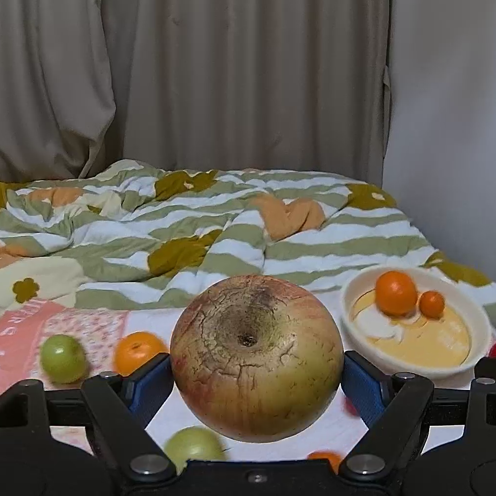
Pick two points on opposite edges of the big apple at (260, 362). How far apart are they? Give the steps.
Real size ≈ 6.6 cm
Edges: (205, 291), (309, 425)
Size in the image = √((309 - 205)² + (425 - 291)²) = 170 px
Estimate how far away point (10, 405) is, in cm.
7.8
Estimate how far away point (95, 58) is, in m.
1.038
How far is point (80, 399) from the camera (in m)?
0.093
